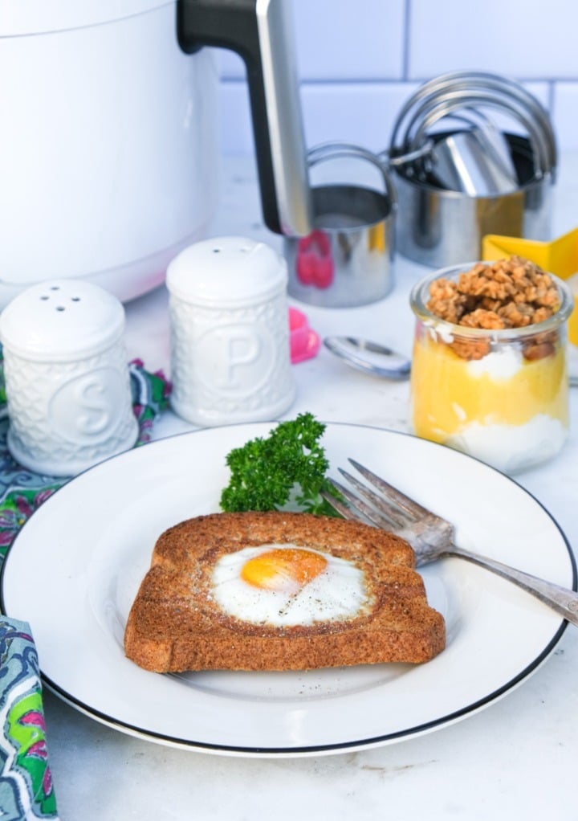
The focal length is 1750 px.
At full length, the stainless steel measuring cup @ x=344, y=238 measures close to 82 millimetres.
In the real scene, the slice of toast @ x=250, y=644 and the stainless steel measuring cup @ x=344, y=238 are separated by 290 millimetres, point to point.
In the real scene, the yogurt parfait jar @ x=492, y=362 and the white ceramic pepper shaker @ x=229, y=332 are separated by 116 millimetres, point to point.
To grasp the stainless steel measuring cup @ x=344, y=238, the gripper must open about 55 millimetres.
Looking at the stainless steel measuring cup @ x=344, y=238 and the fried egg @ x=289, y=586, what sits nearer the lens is the fried egg.
